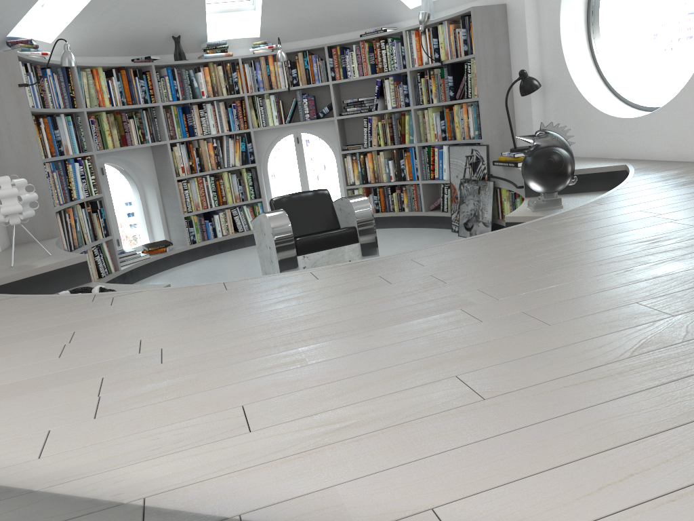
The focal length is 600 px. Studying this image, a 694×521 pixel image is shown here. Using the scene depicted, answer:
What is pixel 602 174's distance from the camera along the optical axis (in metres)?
4.26

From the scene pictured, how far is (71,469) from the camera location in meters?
1.20

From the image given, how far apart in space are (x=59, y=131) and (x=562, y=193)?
13.3 ft

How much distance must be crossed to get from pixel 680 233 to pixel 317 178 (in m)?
30.3

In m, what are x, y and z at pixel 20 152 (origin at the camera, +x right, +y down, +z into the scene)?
(-2.39, -0.65, 4.39)

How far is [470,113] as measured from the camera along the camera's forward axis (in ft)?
18.6

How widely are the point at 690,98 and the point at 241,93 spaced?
4.33 metres

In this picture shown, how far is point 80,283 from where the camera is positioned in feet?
11.8

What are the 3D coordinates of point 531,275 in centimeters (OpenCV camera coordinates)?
(62, 11, 202)

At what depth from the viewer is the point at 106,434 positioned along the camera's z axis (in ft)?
4.33

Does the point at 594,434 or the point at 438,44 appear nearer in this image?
the point at 594,434

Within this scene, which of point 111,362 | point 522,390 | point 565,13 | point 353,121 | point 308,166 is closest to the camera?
point 522,390

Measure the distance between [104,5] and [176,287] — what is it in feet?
12.7

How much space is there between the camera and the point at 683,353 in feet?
4.34

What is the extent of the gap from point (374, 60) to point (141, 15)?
91.9 inches

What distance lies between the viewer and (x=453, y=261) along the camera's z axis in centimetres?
232

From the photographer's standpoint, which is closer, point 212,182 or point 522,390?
point 522,390

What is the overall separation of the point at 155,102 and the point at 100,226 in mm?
1441

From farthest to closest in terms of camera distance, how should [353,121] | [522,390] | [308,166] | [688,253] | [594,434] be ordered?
[308,166] > [353,121] > [688,253] > [522,390] > [594,434]

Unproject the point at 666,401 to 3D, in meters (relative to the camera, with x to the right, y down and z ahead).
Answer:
(0.60, 0.30, 1.14)

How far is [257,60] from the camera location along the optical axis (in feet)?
22.2

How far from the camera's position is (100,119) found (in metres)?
5.55

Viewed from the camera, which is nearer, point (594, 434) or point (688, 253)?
point (594, 434)
